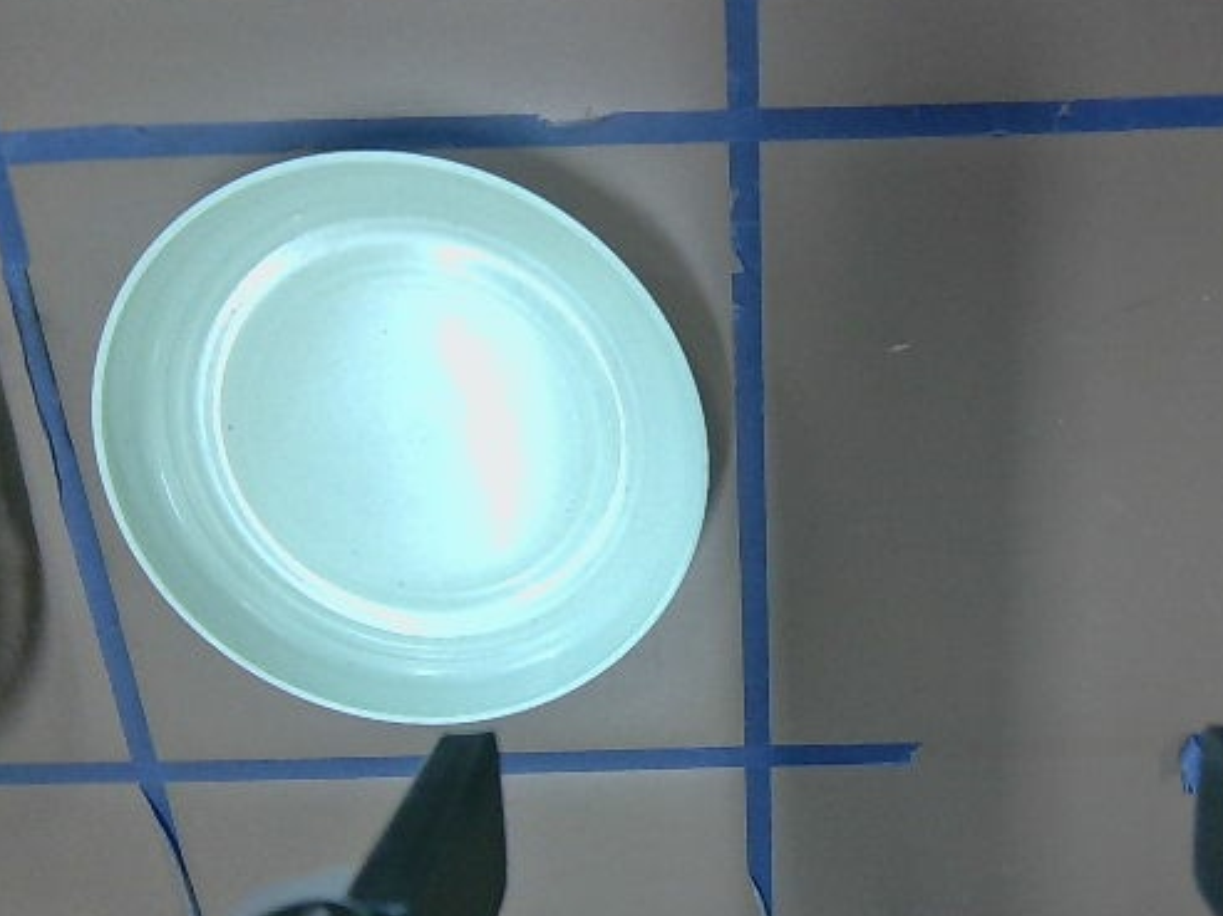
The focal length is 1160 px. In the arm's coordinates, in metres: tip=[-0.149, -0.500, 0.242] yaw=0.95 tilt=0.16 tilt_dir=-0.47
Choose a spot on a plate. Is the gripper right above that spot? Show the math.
Plate: pixel (400, 428)
Going straight down, the gripper lands at: (795, 331)
Gap right in the image ≈ -0.133 m
Gap up in the image ≈ -0.030 m
Image right, in the arm's axes = (cos(yaw), sin(yaw)) = (cos(0.95), sin(0.95)) = (0.582, 0.813)
Image up, in the arm's axes = (-sin(yaw), cos(yaw)) = (-0.813, 0.582)
Move = gap right * image right + gap up * image up = -0.133 * (0.582, 0.813) + (-0.030) * (-0.813, 0.582) = (-0.053, -0.126) m
Target = tip + move = (-0.149, -0.500) + (-0.053, -0.126) = (-0.202, -0.626) m
Length of the move = sqrt((-0.053)^2 + (-0.126)^2) = 0.137 m
Lined up (within 0.02 m)? 0.137 >= 0.02, so no
